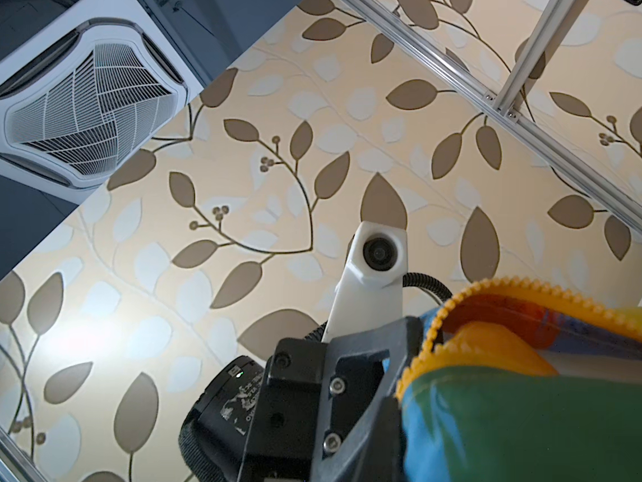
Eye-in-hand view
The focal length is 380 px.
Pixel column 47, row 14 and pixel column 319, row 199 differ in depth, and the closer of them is pixel column 319, row 199.
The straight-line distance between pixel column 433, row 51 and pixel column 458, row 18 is 0.123 meters.
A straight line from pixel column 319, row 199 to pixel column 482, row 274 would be 0.357 meters long.
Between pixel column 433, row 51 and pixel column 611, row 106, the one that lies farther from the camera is pixel column 433, row 51.
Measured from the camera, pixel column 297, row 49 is 0.854 meters away.
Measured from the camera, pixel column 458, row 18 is 0.657 meters away.
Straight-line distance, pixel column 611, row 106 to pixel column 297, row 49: 0.656 meters.
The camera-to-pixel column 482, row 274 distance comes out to 0.707 meters.
